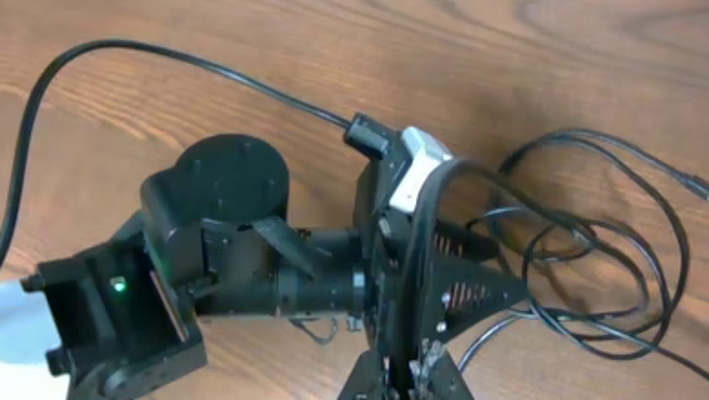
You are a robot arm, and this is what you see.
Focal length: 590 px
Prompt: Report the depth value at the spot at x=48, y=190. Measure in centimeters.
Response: 71.1 centimeters

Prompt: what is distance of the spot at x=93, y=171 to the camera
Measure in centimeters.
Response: 69.6 centimeters

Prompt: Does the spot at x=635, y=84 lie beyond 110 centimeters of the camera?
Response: No

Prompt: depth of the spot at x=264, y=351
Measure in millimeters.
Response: 549 millimeters

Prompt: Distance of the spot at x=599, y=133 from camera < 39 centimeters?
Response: No

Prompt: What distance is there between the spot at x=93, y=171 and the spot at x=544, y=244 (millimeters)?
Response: 508 millimeters

